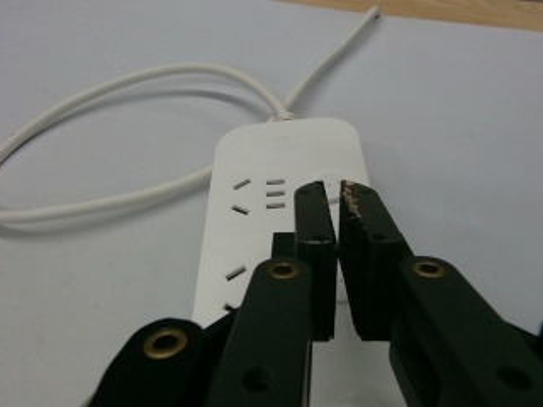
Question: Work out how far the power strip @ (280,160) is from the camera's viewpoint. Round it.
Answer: 6 inches

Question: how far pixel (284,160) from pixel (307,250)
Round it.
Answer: 3 inches

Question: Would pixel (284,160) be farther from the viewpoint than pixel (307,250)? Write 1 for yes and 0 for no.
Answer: 1

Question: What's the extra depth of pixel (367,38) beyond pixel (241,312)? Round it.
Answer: 8 inches

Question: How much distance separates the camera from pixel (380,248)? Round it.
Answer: 3 inches

